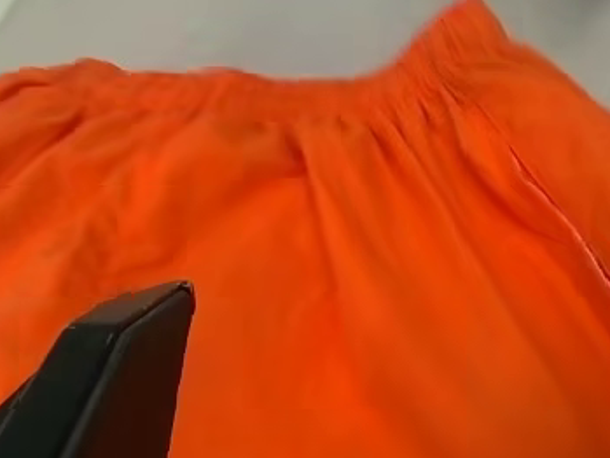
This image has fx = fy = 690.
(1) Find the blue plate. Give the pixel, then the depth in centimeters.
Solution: This photo doesn't show any blue plate.
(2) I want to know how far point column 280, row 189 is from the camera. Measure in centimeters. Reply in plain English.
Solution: It's 26.3 cm away.
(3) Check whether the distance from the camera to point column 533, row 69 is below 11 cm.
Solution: No
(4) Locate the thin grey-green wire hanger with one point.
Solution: I can't find the thin grey-green wire hanger in this picture.
